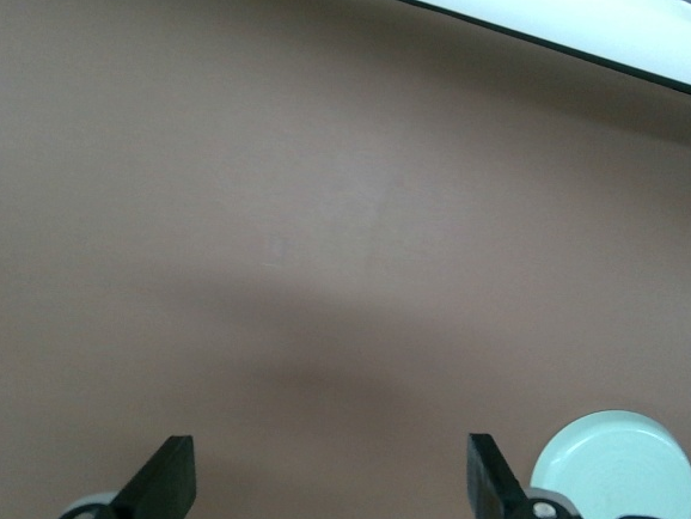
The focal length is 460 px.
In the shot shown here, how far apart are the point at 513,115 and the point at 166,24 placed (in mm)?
365

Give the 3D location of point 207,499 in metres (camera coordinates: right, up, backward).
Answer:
(-0.147, -0.255, -0.489)

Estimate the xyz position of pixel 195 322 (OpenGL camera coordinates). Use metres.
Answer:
(-0.155, -0.065, -0.484)

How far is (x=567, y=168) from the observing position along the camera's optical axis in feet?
1.578

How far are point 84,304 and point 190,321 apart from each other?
0.362 ft

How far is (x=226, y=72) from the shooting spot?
1.559 feet

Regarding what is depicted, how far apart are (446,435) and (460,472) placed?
45 millimetres

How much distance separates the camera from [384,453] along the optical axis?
1.607 feet

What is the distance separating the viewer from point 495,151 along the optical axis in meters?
0.480

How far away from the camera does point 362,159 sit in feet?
1.572

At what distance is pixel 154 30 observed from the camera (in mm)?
473

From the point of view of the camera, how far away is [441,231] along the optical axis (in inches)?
18.99

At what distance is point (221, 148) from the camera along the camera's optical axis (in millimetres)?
478

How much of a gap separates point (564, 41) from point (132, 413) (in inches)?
23.60

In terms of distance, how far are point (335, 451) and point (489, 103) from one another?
40.1cm

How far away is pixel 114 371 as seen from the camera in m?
0.485

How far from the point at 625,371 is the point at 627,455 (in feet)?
0.291

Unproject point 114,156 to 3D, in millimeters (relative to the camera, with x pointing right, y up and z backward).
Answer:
(-235, 105, -478)
